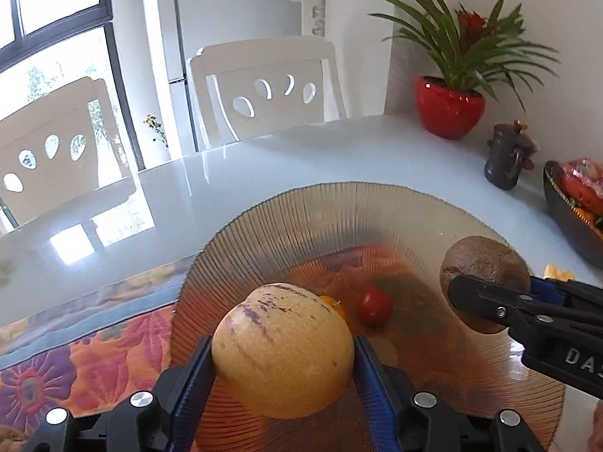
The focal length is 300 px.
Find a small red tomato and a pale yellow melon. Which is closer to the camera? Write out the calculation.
Small red tomato: pixel (376, 307), depth ≈ 23.1 cm
Pale yellow melon: pixel (283, 349), depth ≈ 9.4 cm
Depths: 9.4 < 23.1
Answer: pale yellow melon
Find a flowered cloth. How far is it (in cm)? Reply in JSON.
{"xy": [90, 362], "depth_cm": 21.4}
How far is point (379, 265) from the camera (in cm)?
27.9
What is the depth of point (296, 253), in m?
0.273
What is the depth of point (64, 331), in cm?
23.7
